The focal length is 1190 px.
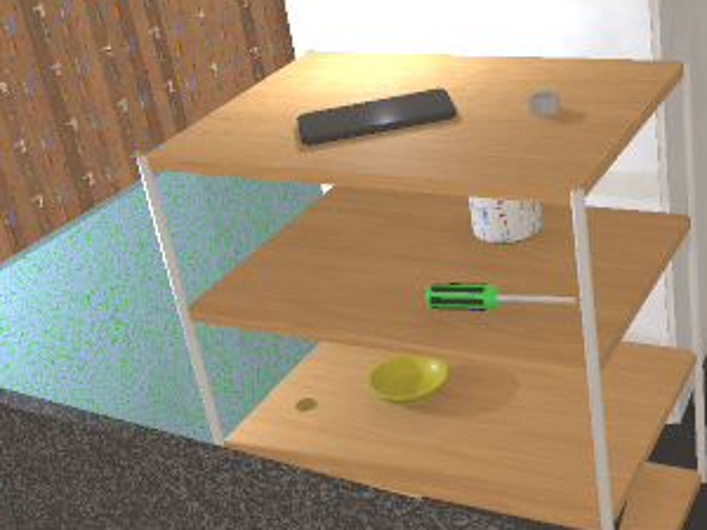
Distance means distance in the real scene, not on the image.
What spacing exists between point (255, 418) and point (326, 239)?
0.215 m

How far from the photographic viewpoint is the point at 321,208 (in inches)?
55.04

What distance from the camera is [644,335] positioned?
1.447 m

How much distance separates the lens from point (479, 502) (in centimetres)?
115.3

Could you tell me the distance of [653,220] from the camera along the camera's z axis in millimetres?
1231

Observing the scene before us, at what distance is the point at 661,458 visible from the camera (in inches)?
56.61

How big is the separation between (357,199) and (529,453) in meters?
0.382

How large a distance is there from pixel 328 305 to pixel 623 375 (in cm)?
34.5

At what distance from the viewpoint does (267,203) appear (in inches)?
82.91

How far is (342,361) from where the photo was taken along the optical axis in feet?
4.643

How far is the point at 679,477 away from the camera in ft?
4.529

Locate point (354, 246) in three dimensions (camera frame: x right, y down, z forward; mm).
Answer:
(1, -21, 1295)

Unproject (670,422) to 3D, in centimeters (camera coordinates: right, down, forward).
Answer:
(40.4, 20.2, 149.3)
